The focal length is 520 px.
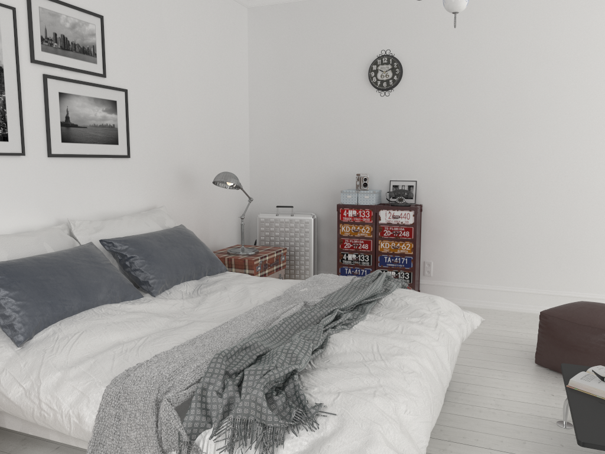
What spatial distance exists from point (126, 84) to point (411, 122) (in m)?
2.53

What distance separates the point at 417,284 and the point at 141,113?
2.83m

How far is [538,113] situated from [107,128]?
347cm

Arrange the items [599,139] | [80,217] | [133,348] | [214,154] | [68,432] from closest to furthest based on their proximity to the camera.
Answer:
1. [68,432]
2. [133,348]
3. [80,217]
4. [599,139]
5. [214,154]

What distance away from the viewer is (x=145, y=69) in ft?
12.9

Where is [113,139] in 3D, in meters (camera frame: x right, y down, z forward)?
(-1.32, -0.61, 3.65)

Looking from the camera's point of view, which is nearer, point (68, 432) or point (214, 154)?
point (68, 432)

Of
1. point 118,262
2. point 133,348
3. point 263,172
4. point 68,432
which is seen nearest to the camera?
point 68,432

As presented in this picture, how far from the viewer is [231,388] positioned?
5.88ft

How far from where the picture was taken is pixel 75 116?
3334mm

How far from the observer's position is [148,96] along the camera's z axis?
157 inches

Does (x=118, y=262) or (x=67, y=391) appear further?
(x=118, y=262)

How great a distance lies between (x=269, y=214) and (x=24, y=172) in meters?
2.52

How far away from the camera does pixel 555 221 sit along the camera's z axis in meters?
4.51

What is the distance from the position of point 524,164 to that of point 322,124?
1899mm

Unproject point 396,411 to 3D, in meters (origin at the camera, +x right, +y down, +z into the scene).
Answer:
(0.33, 0.64, 1.82)

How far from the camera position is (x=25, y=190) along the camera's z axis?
302cm

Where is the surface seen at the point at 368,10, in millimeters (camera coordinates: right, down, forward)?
(616, -2020, 4900)

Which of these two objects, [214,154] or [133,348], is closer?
[133,348]

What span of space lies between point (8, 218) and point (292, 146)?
9.73 feet

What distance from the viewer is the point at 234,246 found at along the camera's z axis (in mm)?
4866

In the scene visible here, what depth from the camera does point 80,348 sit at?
2248 mm

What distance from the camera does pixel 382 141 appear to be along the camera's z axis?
499 centimetres
